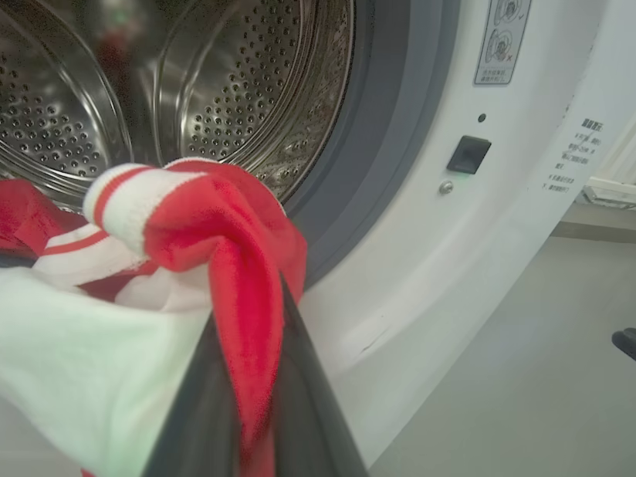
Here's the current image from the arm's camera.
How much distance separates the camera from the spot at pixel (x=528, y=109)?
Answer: About 24 cm.
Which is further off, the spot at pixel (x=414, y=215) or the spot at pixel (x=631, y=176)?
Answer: The spot at pixel (x=631, y=176).
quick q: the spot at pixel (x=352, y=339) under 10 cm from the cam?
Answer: No.
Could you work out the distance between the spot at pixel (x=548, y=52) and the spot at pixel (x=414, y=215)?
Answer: About 11 cm.
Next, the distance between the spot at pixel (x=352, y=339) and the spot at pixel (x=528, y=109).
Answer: About 19 cm.
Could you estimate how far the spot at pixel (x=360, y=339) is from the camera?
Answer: About 31 cm.
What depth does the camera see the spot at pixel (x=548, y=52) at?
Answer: About 22 cm.
